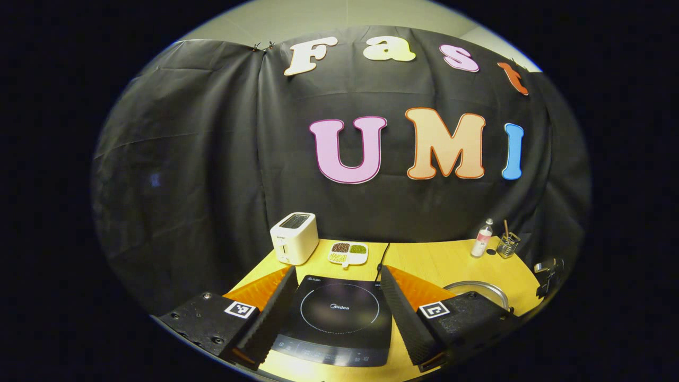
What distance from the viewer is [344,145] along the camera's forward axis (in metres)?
0.634

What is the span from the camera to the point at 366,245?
2.195ft

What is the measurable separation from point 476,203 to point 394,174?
40.4 centimetres

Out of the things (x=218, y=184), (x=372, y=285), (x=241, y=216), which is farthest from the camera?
(x=241, y=216)

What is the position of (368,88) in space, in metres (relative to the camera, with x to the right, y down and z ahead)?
(0.108, -0.465, 0.531)

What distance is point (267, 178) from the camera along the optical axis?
741 millimetres

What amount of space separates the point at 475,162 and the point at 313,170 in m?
0.676

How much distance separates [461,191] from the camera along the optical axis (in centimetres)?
56.7

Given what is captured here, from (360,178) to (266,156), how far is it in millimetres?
447

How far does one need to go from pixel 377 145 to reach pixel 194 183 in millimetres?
735

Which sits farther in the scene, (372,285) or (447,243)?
(447,243)

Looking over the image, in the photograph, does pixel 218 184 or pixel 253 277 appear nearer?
pixel 253 277

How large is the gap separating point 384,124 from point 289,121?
1.316 ft

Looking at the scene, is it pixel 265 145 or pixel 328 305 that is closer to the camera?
pixel 328 305

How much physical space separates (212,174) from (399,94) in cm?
83.0

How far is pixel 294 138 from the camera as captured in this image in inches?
26.51

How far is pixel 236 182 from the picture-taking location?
0.662 m

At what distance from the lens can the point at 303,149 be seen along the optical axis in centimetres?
67.9

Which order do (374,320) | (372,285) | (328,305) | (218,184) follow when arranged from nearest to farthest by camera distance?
(374,320), (328,305), (372,285), (218,184)

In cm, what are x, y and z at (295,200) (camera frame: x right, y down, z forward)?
(-20.6, 3.4, 75.1)

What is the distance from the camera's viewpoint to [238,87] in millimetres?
557

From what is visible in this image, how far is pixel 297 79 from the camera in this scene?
1.933 ft

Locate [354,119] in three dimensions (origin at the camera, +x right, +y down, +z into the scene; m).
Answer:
(0.054, -0.323, 0.589)
